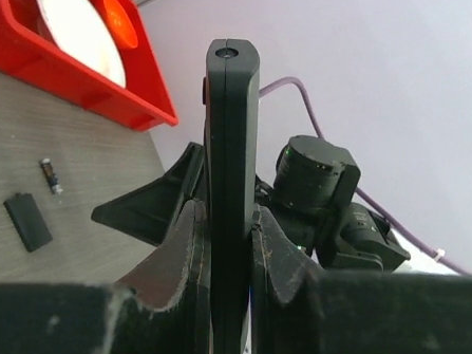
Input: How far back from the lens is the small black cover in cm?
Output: 41.5 cm
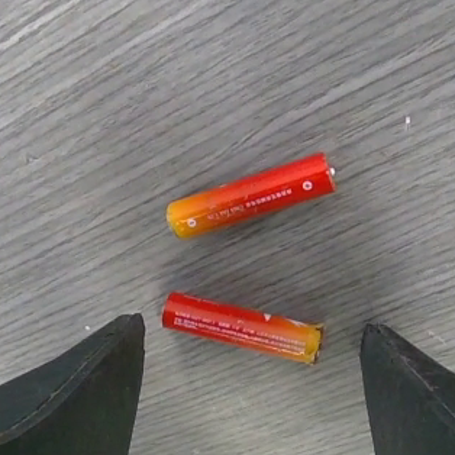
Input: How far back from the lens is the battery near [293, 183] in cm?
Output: 13.6 cm
